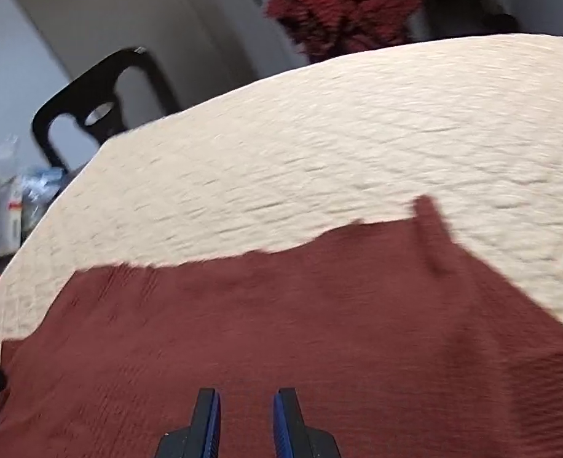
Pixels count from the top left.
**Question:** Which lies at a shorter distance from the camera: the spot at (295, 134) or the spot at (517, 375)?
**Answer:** Going with the spot at (517, 375).

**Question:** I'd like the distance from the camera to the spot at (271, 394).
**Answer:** Maybe 13.9 cm.

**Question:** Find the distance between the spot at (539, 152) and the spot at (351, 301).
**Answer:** 17.7 cm

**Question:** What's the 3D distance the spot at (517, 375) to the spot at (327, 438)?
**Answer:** Approximately 7.6 cm.

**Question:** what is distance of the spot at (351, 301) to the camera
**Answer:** The depth is 16.5 cm.

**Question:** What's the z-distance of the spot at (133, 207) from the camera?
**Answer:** Roughly 37.0 cm from the viewpoint.

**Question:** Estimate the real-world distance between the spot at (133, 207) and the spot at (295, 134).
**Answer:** Straight line: 17.9 cm.

